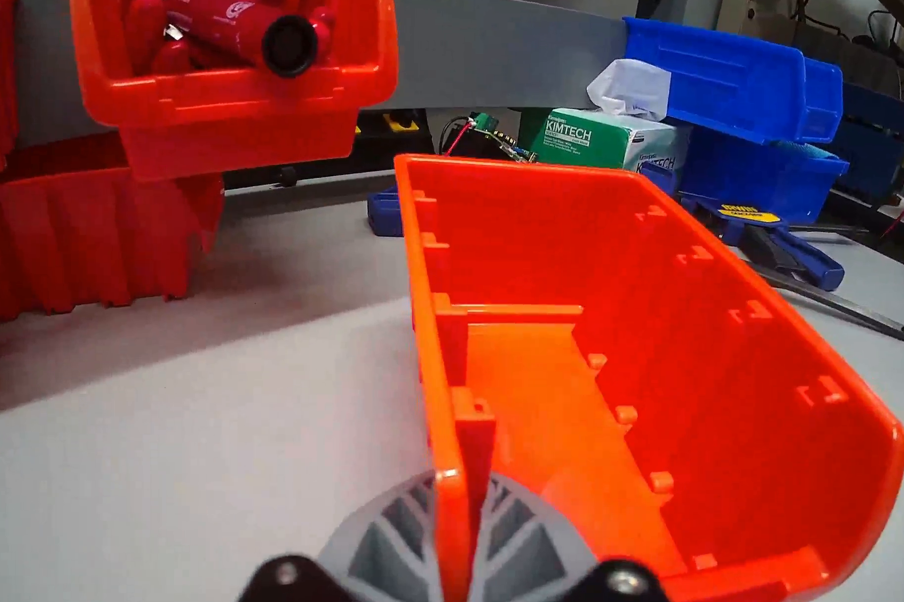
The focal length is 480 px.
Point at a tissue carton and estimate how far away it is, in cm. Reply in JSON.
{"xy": [572, 137], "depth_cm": 40.6}
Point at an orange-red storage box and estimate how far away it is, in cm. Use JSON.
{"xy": [788, 482], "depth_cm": 12.2}
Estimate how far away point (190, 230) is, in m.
0.223
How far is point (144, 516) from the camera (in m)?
0.140
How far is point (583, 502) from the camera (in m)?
0.170
